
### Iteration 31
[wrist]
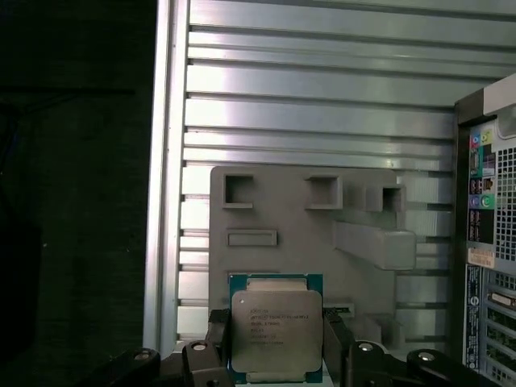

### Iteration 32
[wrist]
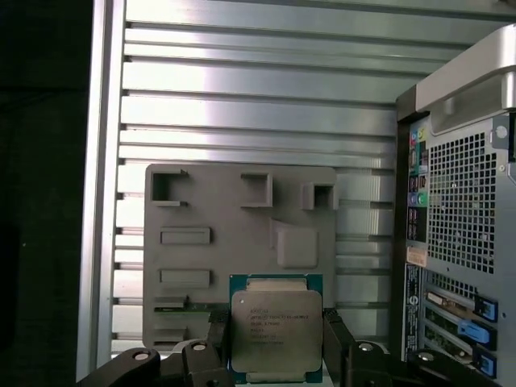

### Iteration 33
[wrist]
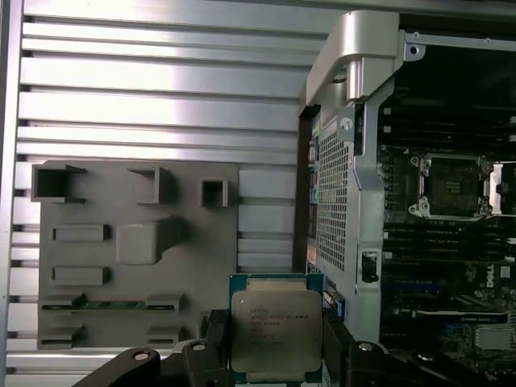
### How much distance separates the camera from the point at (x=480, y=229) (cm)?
About 36.3 cm

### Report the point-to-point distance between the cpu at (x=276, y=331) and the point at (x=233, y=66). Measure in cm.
About 31.3 cm

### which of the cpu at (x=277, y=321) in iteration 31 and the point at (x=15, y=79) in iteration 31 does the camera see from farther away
The point at (x=15, y=79) in iteration 31

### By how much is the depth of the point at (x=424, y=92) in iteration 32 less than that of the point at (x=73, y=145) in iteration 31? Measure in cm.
86.1 cm

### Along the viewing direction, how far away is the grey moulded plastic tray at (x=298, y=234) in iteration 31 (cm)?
About 36.8 cm

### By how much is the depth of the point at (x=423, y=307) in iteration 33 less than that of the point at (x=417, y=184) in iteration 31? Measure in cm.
9.1 cm

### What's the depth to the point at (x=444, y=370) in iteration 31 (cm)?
About 10.0 cm

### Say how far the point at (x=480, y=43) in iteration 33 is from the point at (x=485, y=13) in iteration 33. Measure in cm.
About 25.7 cm

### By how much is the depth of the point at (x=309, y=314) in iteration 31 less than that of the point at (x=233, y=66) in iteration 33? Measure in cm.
22.4 cm

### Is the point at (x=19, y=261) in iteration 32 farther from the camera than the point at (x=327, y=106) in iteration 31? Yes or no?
Yes

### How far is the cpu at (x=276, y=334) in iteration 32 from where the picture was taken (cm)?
About 14.8 cm

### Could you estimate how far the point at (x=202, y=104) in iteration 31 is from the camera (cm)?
About 37.2 cm

